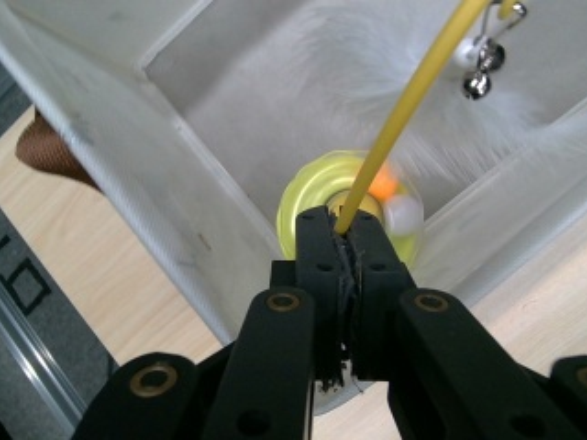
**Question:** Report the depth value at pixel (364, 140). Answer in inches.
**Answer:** I'd say 12.9 in.

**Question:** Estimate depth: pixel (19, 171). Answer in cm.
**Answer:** I'd estimate 39.0 cm.

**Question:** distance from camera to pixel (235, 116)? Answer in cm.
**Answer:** I'd estimate 34.6 cm.

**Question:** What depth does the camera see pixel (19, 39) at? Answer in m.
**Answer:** Close to 0.187 m.

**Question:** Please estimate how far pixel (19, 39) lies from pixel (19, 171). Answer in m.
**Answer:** Looks like 0.249 m.

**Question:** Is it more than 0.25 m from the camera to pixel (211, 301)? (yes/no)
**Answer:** No

